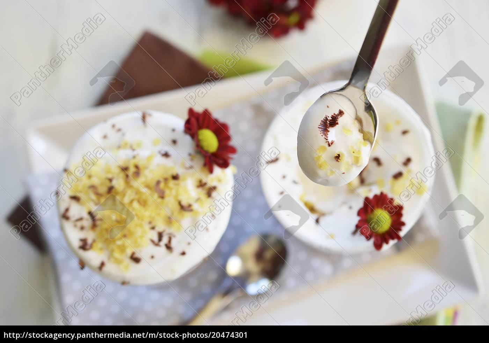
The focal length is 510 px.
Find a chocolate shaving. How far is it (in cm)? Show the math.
Pixel: (328, 125)
Edge pixels: (323, 138), (340, 108)
Apparent span = sqrt((340 - 323)^2 + (138 - 108)^2) = 34 px
True span: about 1.2 cm
Distance from the camera = focal length * true span / apparent span = 510 * 1.2 / 34 = 18.0 cm
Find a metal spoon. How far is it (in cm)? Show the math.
Pixel: (247, 273)
Edge pixels: (196, 324), (281, 239)
Apparent span = sqrt((281 - 196)^2 + (324 - 239)^2) = 120 px
True span: about 5.7 cm
Distance from the camera = focal length * true span / apparent span = 510 * 5.7 / 120 = 24.2 cm
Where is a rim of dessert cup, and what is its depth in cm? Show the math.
Pixel: (410, 216)
Edge pixels: (328, 252), (386, 90)
Apparent span = sqrt((386 - 328)^2 + (252 - 90)^2) = 172 px
True span: about 7.5 cm
Distance from the camera = focal length * true span / apparent span = 510 * 7.5 / 172 = 22.2 cm
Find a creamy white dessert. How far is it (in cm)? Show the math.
Pixel: (376, 177)
Edge pixels: (266, 199), (445, 152)
Apparent span = sqrt((445 - 266)^2 + (199 - 152)^2) = 185 px
True span: about 8.2 cm
Distance from the camera = focal length * true span / apparent span = 510 * 8.2 / 185 = 22.6 cm
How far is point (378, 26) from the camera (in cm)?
18.5
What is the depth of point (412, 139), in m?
0.224
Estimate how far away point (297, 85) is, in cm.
25.3
